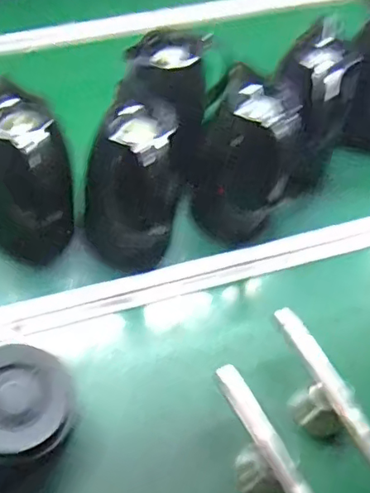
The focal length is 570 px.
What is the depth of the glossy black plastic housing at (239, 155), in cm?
72.7
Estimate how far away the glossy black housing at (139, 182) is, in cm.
69.9
